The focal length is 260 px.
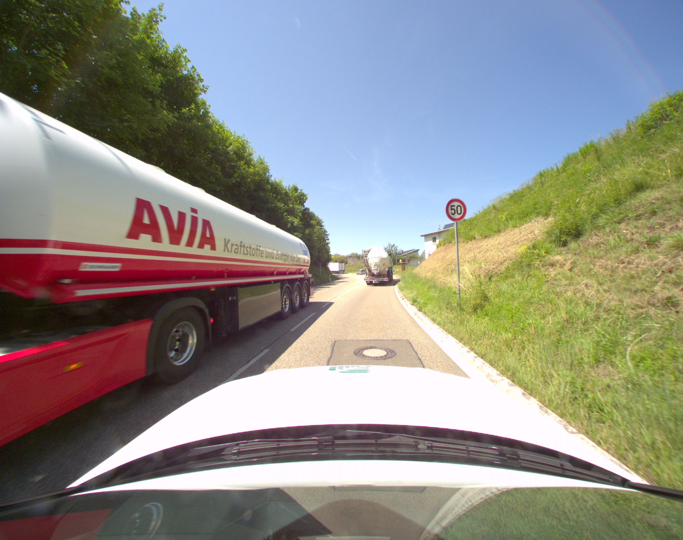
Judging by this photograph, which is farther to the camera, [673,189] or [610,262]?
[673,189]

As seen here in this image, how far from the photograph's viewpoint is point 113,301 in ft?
11.7

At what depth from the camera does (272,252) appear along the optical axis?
24.2ft

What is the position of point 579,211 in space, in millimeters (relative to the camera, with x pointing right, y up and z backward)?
(6254, 1516, -6852)

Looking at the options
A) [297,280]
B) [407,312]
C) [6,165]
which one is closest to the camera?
[6,165]

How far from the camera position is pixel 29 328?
2.63 meters

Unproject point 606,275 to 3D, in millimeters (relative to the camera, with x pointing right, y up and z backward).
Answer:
(4239, -112, -4161)

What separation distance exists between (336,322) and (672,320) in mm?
6220

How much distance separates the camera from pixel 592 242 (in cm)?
545

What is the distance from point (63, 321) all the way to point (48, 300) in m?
0.38

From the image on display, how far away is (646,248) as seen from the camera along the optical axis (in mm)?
4221

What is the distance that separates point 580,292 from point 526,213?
9.23 meters

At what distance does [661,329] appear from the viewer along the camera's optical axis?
270 centimetres

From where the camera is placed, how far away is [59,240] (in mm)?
2656

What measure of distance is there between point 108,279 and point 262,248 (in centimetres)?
384

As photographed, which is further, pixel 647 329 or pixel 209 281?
pixel 209 281

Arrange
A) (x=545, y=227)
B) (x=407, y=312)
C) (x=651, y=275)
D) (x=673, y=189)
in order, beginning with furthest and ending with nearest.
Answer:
(x=407, y=312)
(x=545, y=227)
(x=673, y=189)
(x=651, y=275)

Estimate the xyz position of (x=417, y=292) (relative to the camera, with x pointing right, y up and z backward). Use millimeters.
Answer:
(3764, -1235, -13557)

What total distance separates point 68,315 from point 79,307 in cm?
54

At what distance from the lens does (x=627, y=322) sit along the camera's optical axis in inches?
120

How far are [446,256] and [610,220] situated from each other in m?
15.4

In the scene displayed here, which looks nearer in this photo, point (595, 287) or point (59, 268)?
point (59, 268)

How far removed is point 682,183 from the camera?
196 inches
